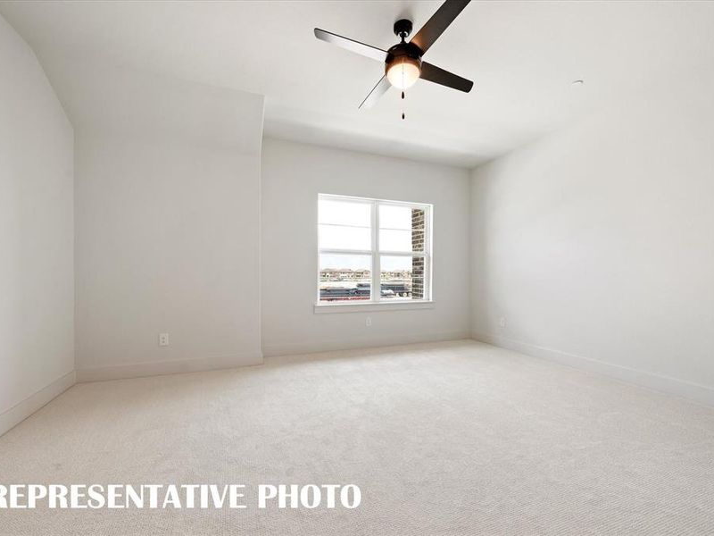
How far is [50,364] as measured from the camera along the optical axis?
2800mm

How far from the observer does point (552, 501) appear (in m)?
1.50

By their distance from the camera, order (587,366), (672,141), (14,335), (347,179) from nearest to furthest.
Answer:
(14,335) < (672,141) < (587,366) < (347,179)

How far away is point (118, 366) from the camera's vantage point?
332 cm

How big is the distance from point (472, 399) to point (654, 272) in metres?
2.10

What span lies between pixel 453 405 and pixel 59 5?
12.8 ft

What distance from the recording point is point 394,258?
5.00m

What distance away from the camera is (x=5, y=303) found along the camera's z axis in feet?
7.43

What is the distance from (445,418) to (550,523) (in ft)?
3.37

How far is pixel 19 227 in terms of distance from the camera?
94.1 inches

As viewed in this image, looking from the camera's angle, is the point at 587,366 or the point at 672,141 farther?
the point at 587,366

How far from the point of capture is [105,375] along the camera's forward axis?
328 centimetres

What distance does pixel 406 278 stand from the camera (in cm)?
511

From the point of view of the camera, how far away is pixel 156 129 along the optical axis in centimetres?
338

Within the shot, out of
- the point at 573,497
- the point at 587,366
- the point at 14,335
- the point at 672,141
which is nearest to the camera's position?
the point at 573,497

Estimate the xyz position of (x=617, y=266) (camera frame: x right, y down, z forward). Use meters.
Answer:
(2.65, -0.01, 3.27)

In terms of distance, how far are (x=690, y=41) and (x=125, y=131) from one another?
485cm

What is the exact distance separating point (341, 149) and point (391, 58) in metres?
2.48

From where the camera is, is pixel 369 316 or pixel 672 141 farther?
pixel 369 316

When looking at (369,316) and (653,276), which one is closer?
(653,276)

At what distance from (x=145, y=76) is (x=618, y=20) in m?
3.67

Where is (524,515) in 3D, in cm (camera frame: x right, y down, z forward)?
(73, 108, 142)

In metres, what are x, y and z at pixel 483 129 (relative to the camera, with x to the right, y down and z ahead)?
(1.52, -1.66, 3.91)
